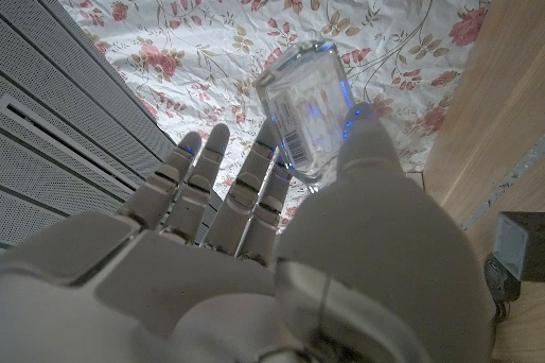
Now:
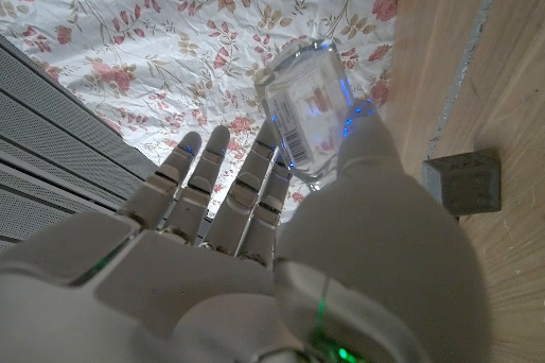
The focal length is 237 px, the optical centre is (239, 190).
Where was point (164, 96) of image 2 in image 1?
[208, 87]
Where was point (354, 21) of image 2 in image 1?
[427, 41]
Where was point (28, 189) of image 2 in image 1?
[55, 155]
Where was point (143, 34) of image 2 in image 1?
[200, 22]
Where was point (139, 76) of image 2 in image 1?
[186, 64]
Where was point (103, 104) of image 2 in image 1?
[144, 86]
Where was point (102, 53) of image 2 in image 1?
[154, 35]
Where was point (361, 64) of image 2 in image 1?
[421, 87]
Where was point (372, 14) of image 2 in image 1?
[449, 36]
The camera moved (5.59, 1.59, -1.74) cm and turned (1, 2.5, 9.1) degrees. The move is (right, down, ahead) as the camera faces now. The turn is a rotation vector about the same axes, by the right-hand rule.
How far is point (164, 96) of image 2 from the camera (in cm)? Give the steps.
Same point in image 1: (208, 87)
Lens distortion: small, but non-square pixels can throw off triangulation
Depth ≈ 66.8 cm
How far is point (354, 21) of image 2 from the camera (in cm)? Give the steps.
Same point in image 1: (427, 41)
Lens distortion: small, but non-square pixels can throw off triangulation
Depth ≈ 49.7 cm
